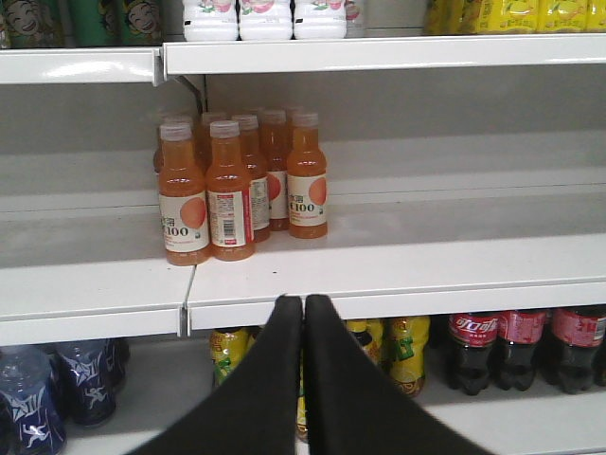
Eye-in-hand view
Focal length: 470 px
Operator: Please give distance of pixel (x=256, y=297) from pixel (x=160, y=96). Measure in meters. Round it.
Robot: 0.43 m
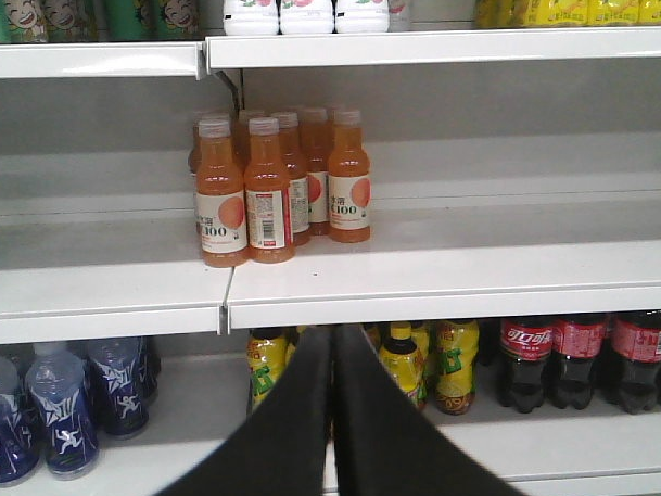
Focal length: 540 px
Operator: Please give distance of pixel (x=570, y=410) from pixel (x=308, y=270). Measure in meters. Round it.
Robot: 0.52 m
